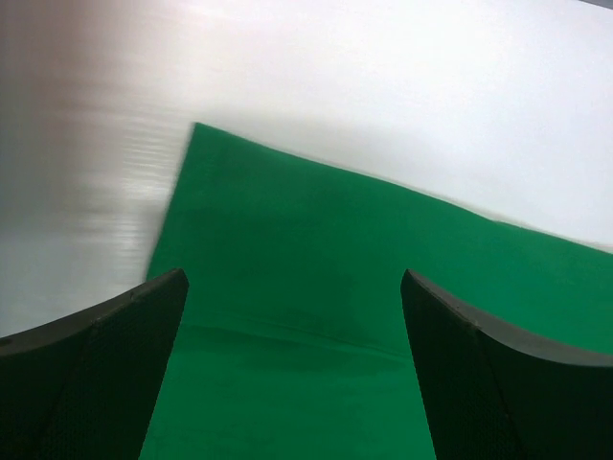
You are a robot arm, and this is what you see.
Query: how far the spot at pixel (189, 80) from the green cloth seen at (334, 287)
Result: 146 millimeters
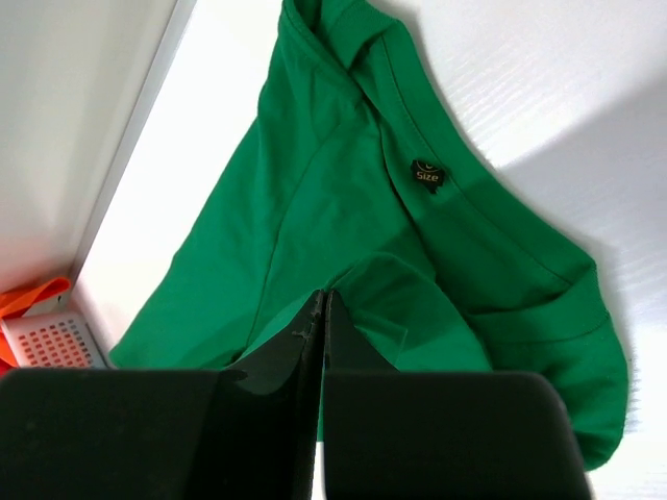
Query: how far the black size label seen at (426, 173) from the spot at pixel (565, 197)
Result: 62 millimeters
